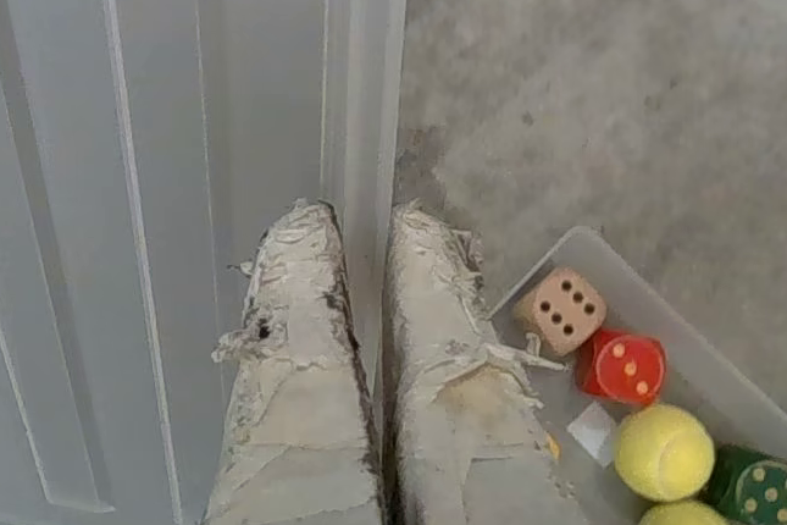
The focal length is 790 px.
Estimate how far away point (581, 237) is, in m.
0.516
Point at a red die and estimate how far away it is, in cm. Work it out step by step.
Location: (622, 364)
Endpoints: (578, 358), (664, 375)
Size in the image = sqrt((664 - 578)**2 + (375 - 358)**2) = 88 px
True size ~ 5.6 cm
Depth = focal length * true size / size in the image = 790 * 5.6 / 88 = 50.3 cm
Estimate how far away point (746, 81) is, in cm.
59.1
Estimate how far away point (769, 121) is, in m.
0.586
